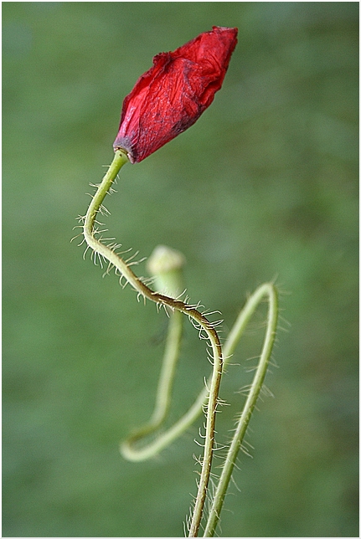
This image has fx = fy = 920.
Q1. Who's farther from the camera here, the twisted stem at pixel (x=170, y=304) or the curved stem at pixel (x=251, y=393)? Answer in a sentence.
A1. Out of the twisted stem at pixel (x=170, y=304) and the curved stem at pixel (x=251, y=393), the one further from the camera is the curved stem.

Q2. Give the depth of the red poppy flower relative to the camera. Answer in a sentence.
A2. The image puts the red poppy flower at a depth of 224mm.

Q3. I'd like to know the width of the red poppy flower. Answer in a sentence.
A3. From the image, the width of the red poppy flower is estimated at 16mm.

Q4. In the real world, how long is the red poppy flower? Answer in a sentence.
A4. The estimate for the length of the red poppy flower is 39mm.

